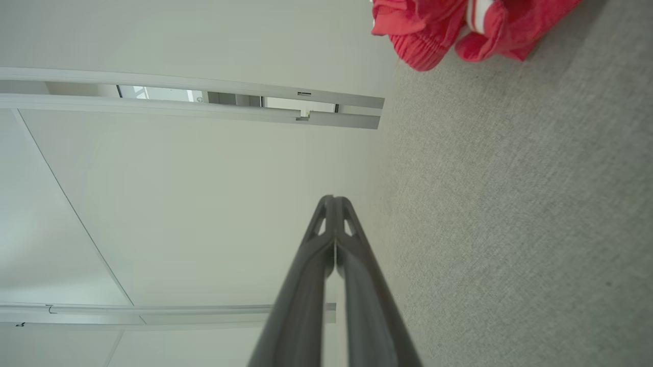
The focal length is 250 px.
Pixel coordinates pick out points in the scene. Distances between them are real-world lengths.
<question>Please estimate how far the spot at pixel <568, 40> lies from the spot at pixel <266, 76>.</question>
<answer>Roughly 61.9 centimetres in a straight line.</answer>
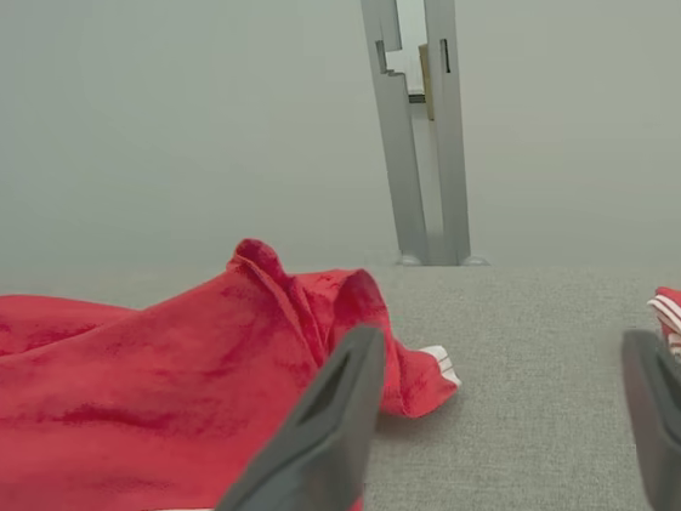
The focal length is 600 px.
<question>Please estimate how far the spot at pixel <498, 478> lies from the spot at pixel <81, 230>.</question>
<answer>Roughly 81.1 centimetres in a straight line.</answer>
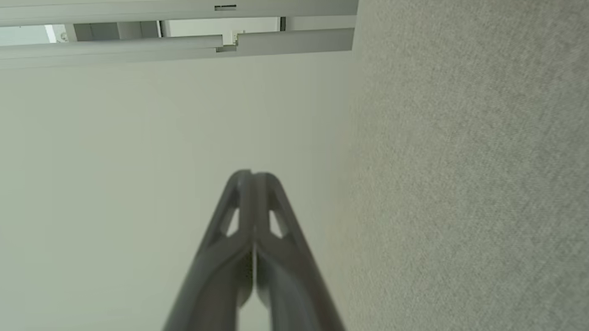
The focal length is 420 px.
<question>Please estimate how far the spot at pixel <498, 109> lies from the spot at pixel <8, 20>.</question>
<answer>Roughly 69.6 centimetres in a straight line.</answer>
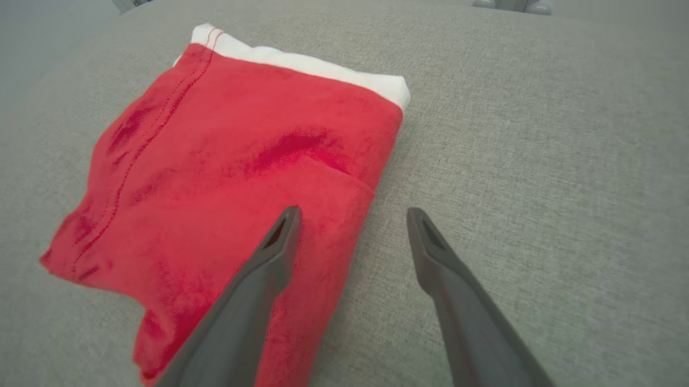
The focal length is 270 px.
<question>Please estimate how far the spot at pixel <475, 88> lies from the spot at pixel <86, 137>.</question>
<answer>Roughly 32.2 centimetres in a straight line.</answer>
